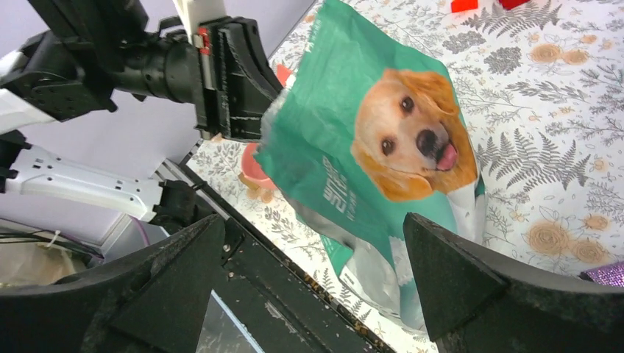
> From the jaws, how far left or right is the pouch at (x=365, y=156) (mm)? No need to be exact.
41 millimetres right
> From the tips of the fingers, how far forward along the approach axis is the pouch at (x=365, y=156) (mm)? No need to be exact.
roughly 99 millimetres
